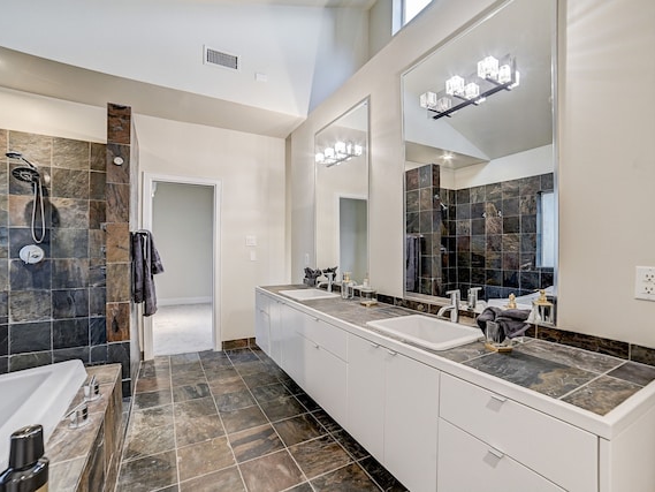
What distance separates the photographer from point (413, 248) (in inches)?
87.1

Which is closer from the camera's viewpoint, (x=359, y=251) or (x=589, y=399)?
(x=589, y=399)

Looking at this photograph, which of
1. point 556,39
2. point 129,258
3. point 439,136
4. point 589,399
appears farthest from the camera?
point 129,258

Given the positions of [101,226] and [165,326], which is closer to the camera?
[101,226]

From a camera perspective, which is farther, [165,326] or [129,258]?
[165,326]

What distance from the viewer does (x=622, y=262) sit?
1235mm

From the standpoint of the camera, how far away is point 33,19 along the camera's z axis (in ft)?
7.58

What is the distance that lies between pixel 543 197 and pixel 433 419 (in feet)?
3.73

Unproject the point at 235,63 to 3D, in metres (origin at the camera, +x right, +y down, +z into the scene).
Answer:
(-0.93, -1.83, 3.10)

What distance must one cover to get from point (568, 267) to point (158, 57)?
11.3ft

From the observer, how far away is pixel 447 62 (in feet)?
6.49

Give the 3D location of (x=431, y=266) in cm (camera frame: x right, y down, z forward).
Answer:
(70, 14, 211)

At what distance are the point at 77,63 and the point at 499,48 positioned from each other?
3069 millimetres

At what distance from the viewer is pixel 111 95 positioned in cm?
292

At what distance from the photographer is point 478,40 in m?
1.80

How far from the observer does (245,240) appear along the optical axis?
3.96 m

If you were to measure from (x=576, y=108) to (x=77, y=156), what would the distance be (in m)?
3.72

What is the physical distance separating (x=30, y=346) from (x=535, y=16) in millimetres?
4230

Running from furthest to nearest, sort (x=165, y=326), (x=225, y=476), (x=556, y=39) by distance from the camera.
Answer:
(x=165, y=326), (x=225, y=476), (x=556, y=39)

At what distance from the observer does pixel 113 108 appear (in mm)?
2481

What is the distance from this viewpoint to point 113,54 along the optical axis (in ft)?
8.50

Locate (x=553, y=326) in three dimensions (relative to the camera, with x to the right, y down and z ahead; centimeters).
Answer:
(104, 37, 143)

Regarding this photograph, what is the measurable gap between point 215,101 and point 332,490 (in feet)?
10.9
